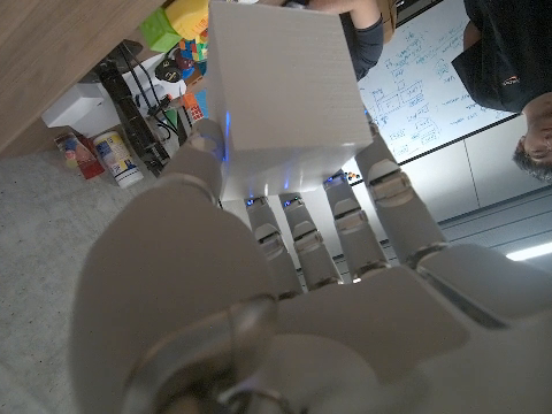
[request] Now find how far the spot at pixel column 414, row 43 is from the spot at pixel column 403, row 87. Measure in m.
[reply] The distance is about 0.236 m.
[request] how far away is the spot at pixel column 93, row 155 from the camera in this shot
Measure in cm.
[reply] I'd say 99.6 cm.
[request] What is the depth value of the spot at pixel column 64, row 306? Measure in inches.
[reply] It's about 30.8 in away.
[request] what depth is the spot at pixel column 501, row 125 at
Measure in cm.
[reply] 194.7 cm or so.
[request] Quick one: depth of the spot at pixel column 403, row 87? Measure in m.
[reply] It's about 1.766 m away.
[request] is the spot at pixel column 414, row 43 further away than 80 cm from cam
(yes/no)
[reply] yes
